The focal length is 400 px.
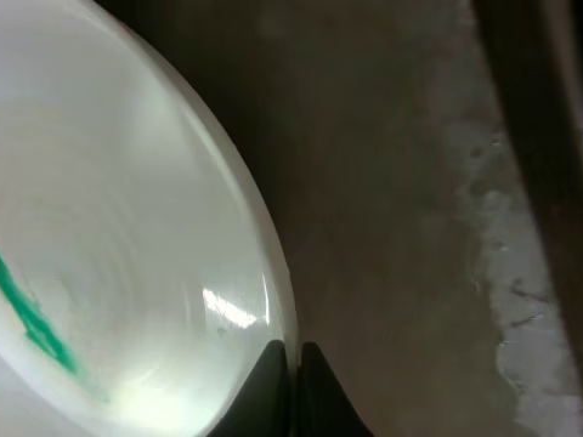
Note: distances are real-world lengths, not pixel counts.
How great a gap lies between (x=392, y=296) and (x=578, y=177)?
0.198 feet

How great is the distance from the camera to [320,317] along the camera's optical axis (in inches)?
5.32

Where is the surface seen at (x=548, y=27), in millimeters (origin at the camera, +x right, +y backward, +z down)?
(60, -92, -45)

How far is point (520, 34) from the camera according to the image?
0.10 metres

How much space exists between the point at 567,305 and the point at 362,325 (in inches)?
2.39

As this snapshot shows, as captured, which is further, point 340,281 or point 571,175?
point 340,281

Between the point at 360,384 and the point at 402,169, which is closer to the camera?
the point at 402,169

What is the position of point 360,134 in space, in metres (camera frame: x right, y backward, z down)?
(0.020, -0.116, -0.025)

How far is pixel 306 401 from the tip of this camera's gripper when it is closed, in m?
0.03

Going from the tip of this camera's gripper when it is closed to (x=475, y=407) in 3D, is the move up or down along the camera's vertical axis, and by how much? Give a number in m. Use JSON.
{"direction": "down", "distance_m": 0.028}

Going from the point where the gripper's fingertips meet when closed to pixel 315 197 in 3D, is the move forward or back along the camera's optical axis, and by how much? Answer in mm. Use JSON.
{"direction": "forward", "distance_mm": 30}

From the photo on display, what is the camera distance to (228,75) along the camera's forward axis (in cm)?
12.1

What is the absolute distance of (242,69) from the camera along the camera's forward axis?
120mm

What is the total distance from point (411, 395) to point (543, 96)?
0.10 m

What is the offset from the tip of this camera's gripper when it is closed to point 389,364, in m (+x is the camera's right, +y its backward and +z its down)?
(0.033, -0.039, 0.015)

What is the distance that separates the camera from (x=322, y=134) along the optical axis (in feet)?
0.39

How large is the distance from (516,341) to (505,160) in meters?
0.06

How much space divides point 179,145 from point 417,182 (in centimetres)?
7.0

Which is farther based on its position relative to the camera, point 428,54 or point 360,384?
point 360,384

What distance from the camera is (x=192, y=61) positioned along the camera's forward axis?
0.403ft

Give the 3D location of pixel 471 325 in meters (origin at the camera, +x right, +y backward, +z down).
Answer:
(0.057, -0.123, 0.034)

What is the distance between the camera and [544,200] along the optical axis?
0.11m

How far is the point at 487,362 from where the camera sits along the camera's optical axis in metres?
0.12

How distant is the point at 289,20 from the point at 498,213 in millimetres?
82

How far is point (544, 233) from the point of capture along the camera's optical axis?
11.0cm
